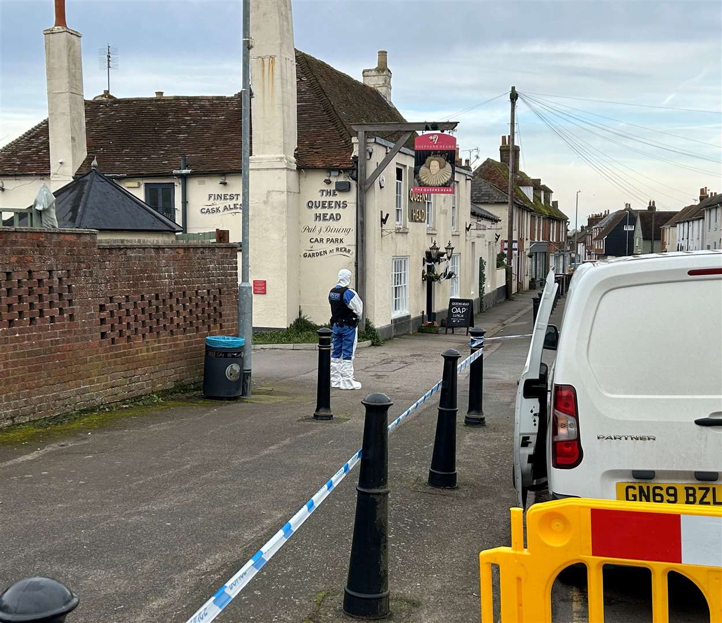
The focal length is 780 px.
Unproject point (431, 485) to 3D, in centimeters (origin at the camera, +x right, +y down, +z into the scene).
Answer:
(62, 152, 682)

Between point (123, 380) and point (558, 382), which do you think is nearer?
point (558, 382)

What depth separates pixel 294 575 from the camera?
479 cm

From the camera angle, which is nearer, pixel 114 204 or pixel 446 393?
pixel 446 393

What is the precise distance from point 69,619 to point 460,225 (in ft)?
86.5

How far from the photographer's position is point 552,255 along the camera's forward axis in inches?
2621

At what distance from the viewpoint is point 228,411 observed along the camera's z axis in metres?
10.3

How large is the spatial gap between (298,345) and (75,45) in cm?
985

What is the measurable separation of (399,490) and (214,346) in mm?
5024

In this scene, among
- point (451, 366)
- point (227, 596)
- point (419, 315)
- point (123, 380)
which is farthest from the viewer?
point (419, 315)

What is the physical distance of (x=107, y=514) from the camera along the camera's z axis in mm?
5875

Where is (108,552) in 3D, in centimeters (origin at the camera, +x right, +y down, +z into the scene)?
(-164, 157, 508)

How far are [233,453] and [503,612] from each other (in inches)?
206

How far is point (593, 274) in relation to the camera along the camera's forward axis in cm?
434

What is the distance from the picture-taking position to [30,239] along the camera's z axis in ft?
28.9

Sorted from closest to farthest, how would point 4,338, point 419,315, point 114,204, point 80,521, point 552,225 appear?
point 80,521
point 4,338
point 114,204
point 419,315
point 552,225

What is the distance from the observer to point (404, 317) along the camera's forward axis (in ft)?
74.8

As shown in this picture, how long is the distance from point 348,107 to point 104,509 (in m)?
18.5

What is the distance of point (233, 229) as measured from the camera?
20672mm

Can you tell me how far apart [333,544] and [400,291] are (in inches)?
694

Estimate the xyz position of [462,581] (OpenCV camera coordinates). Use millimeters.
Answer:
(621, 1650, 4781)

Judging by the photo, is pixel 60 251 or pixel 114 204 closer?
pixel 60 251

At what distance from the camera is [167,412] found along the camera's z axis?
33.0 feet
